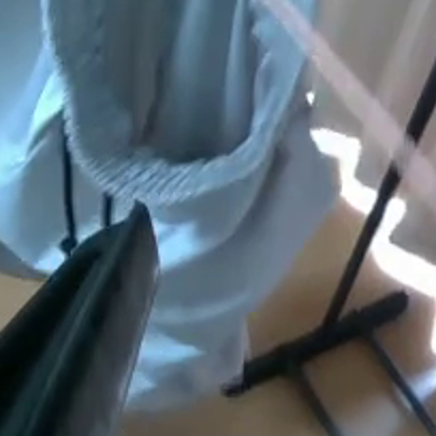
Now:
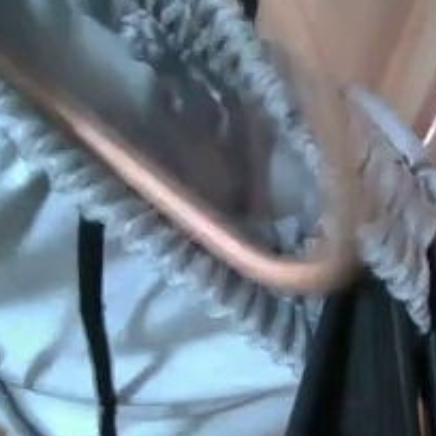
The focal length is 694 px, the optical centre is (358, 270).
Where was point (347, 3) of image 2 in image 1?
out of view
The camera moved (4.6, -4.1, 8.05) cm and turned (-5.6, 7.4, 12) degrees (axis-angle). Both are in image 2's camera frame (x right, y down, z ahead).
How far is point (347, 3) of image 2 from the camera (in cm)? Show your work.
Same point in image 1: out of view, so can't triangulate
Estimated depth ≈ 83.3 cm
